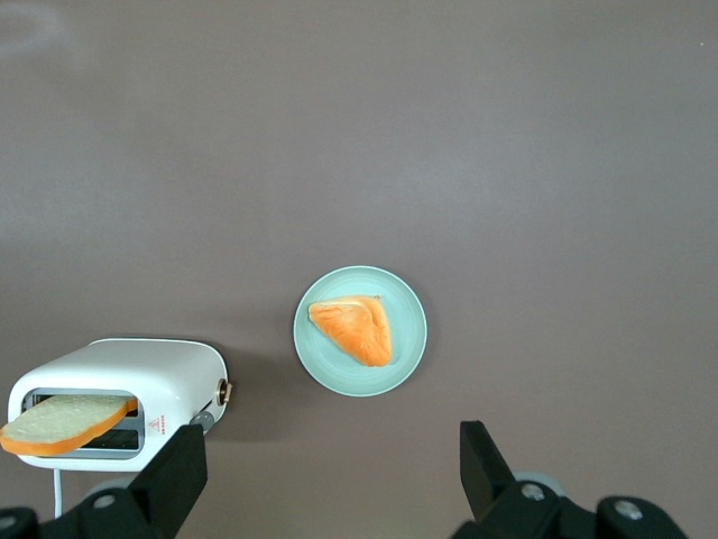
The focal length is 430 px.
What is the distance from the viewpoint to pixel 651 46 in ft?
2.084

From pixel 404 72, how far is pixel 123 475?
74.6 cm

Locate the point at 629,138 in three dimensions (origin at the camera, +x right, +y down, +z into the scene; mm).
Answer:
(401, -199, 646)

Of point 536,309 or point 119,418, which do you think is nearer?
point 119,418

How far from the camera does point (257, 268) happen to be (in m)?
0.667

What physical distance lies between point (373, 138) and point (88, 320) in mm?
528

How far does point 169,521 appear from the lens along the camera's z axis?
117 millimetres

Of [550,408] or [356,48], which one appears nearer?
[356,48]

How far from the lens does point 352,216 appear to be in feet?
2.159

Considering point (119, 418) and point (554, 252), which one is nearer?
point (119, 418)

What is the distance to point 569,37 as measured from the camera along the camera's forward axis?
2.083 feet

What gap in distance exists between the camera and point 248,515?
0.702 metres

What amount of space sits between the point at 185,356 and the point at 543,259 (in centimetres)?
54.6

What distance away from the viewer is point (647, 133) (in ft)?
2.116

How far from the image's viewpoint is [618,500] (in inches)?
4.17

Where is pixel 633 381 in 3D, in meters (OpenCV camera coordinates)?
(0.426, 0.175, 0.677)

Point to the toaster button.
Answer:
(205, 421)

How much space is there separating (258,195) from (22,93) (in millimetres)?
389
